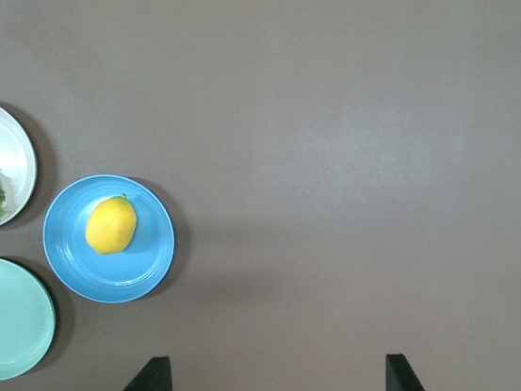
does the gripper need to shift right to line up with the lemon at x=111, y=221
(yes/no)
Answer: No.
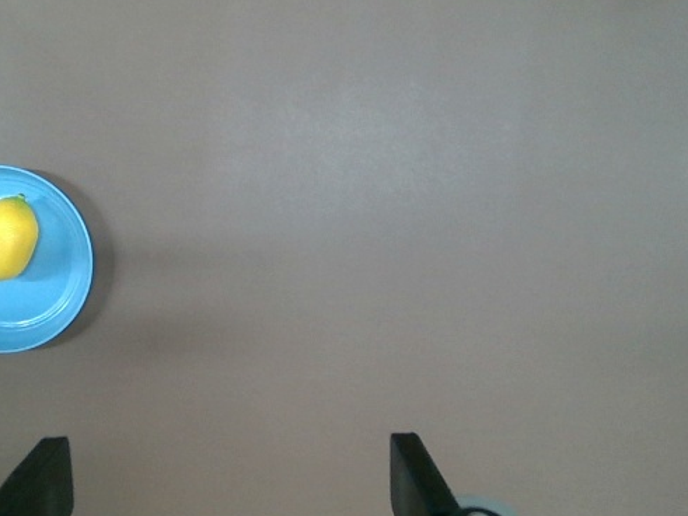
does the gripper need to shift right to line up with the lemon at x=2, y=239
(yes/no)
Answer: No.
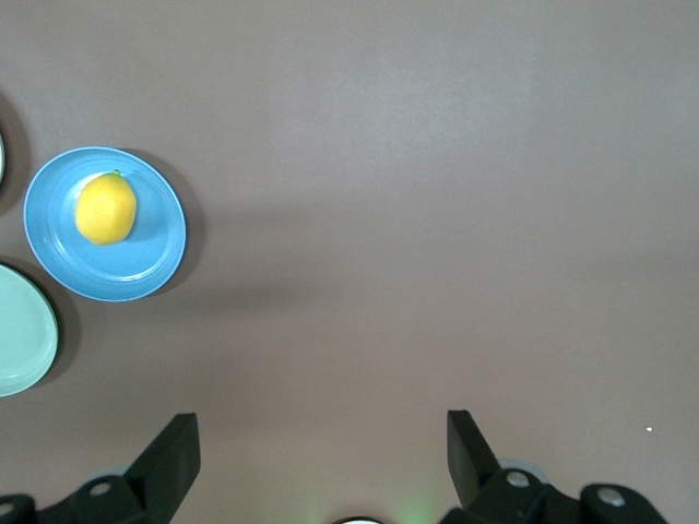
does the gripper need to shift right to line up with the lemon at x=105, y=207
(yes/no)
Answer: No.
